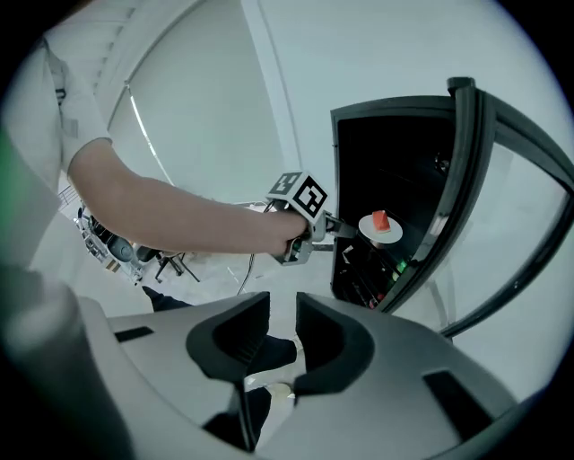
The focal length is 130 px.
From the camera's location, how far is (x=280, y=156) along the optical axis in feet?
3.148

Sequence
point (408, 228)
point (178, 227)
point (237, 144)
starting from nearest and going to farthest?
1. point (178, 227)
2. point (408, 228)
3. point (237, 144)

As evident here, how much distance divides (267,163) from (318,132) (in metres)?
0.484

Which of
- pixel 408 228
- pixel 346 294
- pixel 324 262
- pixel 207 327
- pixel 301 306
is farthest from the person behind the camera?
pixel 324 262

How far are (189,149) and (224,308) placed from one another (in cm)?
163.4

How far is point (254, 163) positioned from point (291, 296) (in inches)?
43.99

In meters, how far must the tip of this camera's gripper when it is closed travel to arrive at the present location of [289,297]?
1.006

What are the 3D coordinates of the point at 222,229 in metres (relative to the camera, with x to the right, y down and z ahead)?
(-0.087, 0.001, 0.175)

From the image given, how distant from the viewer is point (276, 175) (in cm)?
106.9

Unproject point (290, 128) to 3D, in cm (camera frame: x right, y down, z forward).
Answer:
(1.9, -59.1, 69.1)

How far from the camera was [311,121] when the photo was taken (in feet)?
2.110

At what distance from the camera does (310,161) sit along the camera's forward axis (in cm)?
79.3

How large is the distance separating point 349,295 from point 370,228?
1.840 ft

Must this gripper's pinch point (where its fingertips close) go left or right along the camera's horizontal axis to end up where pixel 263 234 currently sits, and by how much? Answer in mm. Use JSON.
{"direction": "left", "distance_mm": 30}

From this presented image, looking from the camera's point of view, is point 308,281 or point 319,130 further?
point 308,281

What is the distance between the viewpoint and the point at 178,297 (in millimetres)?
1167

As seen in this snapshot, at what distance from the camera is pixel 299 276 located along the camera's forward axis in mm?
1131

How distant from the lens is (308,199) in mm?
207

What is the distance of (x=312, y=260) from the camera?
1.233m

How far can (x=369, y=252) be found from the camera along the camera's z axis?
25.85 inches

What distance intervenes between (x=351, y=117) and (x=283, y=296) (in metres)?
1.119

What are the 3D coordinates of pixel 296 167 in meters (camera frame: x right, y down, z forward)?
(0.062, -0.400, 0.843)

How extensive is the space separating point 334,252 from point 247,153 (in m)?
0.979

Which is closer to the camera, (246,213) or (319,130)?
(246,213)

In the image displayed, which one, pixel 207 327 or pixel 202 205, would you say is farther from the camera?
pixel 202 205

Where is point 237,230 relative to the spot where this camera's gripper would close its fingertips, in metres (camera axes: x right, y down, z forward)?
(-0.063, -0.050, 0.079)

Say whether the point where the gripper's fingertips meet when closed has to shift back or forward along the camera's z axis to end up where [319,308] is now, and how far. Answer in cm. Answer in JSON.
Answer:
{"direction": "back", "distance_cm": 2.8}
